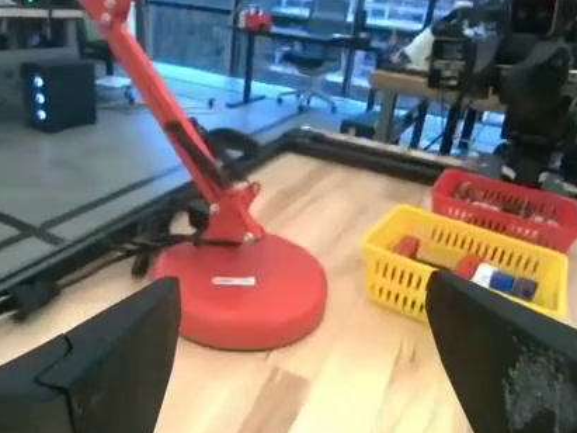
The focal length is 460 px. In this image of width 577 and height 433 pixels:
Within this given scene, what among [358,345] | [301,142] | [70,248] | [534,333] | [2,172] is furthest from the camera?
[2,172]

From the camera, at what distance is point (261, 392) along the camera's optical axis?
0.970ft

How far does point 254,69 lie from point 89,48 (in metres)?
1.575

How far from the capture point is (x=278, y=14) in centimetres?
421.6

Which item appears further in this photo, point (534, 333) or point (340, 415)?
point (340, 415)

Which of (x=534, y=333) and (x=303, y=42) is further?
(x=303, y=42)

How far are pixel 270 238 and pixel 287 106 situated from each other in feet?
14.020

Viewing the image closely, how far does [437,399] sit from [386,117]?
1.734 m

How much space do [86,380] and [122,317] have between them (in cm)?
2.0

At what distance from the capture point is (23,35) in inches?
139.65

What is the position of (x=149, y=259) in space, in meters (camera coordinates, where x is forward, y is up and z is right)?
(0.402, -0.038, -0.124)

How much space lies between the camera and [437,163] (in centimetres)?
76.1

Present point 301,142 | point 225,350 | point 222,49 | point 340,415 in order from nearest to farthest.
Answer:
point 340,415, point 225,350, point 301,142, point 222,49

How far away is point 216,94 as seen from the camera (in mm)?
4691

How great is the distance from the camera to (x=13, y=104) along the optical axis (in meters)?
4.025

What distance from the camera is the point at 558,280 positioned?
374 millimetres

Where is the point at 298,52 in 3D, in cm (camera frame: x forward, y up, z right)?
(428.5, 154.6, 8.9)

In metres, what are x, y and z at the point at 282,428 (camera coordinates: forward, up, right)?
(0.273, -0.127, -0.004)

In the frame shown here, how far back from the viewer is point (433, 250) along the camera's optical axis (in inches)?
17.83

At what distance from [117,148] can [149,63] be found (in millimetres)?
3218

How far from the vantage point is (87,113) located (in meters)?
3.727

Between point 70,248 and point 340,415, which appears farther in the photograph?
point 70,248

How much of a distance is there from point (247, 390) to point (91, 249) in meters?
0.196
